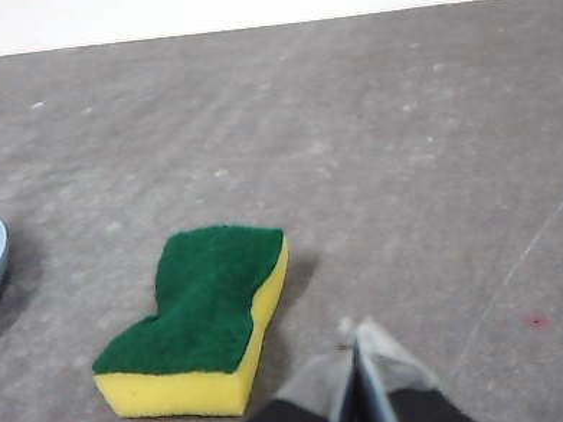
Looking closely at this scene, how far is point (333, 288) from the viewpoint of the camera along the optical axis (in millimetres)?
346

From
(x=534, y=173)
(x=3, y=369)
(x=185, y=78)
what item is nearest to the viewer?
(x=3, y=369)

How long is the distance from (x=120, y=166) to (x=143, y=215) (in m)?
0.094

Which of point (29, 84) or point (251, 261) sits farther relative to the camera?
point (29, 84)

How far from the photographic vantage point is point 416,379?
0.346 ft

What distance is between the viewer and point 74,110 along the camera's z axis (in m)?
0.683

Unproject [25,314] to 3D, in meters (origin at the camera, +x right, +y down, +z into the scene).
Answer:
(-0.145, 0.059, 0.393)

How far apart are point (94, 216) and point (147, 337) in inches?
7.96

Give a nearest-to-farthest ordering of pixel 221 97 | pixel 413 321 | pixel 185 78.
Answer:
1. pixel 413 321
2. pixel 221 97
3. pixel 185 78

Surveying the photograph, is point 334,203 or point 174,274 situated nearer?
point 174,274

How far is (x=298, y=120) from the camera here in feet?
1.791

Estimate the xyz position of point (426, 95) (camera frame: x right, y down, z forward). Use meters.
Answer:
(0.120, -0.096, 0.530)

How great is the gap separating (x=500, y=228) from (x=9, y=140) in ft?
1.580

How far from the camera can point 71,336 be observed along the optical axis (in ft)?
1.197

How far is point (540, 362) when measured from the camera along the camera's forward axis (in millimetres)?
268

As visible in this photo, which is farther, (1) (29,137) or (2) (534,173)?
(1) (29,137)

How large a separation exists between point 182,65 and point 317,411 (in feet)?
2.243

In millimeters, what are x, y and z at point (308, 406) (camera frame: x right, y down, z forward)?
(4, 28, 94)

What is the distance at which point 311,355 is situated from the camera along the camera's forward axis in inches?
12.13

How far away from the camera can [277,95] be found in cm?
60.2

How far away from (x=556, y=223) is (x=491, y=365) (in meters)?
0.111

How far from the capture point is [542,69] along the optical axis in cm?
52.3

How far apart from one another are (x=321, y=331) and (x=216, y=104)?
34.6cm
